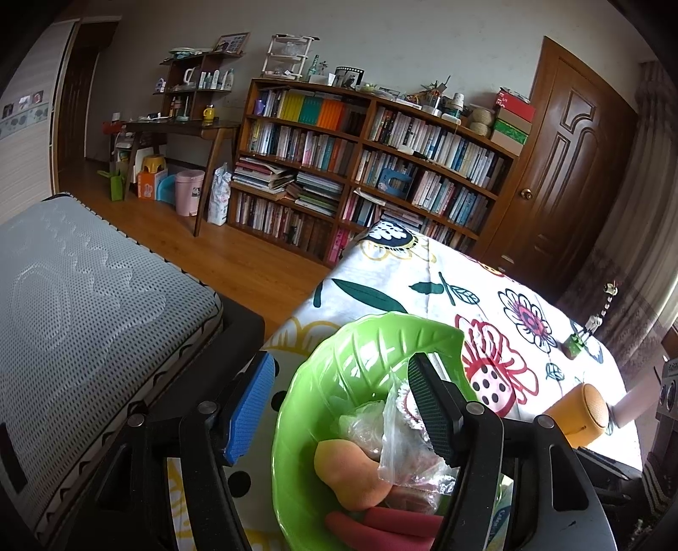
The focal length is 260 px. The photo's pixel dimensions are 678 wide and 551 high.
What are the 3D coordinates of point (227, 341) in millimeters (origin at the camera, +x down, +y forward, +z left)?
(149, 663, 311)

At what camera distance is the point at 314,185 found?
145.8 centimetres

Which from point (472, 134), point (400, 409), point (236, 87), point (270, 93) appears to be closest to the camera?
point (400, 409)

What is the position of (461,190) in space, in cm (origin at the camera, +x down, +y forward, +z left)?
(-52.7, 124.3, -66.0)

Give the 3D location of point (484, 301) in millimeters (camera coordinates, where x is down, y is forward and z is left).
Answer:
(23, 388, -241)

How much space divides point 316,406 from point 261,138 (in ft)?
5.59

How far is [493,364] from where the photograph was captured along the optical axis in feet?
0.90

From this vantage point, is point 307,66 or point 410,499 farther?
point 307,66

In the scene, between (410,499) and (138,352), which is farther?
(138,352)

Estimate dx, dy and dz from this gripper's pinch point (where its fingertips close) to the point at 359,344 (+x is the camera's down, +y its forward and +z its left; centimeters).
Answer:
(1.5, 9.2, -1.7)

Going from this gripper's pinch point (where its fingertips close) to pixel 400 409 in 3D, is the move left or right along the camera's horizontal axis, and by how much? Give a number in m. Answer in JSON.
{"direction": "right", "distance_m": 0.041}

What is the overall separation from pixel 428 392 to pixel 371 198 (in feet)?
4.61

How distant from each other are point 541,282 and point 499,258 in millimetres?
392

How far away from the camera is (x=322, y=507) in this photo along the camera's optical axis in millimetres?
121

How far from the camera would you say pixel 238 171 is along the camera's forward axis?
4.968ft

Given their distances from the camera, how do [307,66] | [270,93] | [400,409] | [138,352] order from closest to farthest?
[400,409], [138,352], [307,66], [270,93]

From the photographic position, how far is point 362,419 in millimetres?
163

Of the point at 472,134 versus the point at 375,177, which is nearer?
the point at 472,134

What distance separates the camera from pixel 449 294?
373 millimetres

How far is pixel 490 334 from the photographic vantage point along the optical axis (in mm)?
320

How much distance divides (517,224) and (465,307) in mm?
1408

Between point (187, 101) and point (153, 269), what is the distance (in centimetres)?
168.5

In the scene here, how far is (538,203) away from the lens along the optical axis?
3.983 feet

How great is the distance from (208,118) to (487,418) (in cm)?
218.1

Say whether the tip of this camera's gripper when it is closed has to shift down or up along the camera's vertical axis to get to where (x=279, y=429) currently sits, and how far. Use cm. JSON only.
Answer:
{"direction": "down", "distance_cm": 4.6}

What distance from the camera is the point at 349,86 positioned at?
116.1cm

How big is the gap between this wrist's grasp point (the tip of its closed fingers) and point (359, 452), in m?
0.07
